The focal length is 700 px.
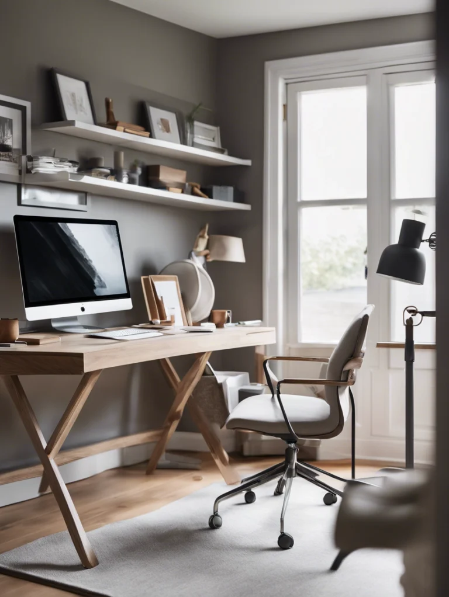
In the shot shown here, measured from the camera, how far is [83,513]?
122 inches

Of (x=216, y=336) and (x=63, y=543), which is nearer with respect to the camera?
(x=63, y=543)

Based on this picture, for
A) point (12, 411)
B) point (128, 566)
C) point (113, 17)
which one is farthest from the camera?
point (113, 17)

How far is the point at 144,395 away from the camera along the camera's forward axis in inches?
161

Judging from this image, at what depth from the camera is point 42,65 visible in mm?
3391

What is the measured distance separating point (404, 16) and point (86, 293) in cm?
247

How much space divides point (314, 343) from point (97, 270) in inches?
60.1

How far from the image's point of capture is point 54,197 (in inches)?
135

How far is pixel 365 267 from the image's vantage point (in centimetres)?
423

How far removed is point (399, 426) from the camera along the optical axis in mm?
4109

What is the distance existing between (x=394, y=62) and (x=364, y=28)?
0.93 feet

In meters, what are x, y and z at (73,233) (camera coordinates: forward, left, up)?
(3.32, 0.72, 0.31)

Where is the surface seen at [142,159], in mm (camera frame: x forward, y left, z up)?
(3992, 467, 798)

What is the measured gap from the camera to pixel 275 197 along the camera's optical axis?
4371 millimetres

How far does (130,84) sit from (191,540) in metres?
2.51

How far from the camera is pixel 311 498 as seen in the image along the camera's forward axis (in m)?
3.28

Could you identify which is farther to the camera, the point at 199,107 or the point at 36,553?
the point at 199,107

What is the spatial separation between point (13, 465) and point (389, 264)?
77.2 inches

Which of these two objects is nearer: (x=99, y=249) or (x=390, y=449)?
(x=99, y=249)

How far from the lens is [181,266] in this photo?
400cm

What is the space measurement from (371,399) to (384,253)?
54.6 inches

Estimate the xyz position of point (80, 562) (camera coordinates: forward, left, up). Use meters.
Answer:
(2.54, 0.52, -0.96)

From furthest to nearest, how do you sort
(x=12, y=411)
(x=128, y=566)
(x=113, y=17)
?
(x=113, y=17), (x=12, y=411), (x=128, y=566)
